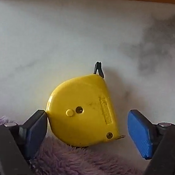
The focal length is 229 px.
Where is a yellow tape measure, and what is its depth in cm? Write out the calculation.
Location: (83, 115)
Edges: (70, 79), (91, 145)
Size in the image = √((91 - 70)² + (145 - 79)²) = 69 px
True size ≈ 5.1 cm
Depth = focal length × true size / size in the image = 229 × 5.1 / 69 = 16.9 cm
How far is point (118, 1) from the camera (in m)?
0.21
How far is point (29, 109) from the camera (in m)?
0.17
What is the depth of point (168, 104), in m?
0.20
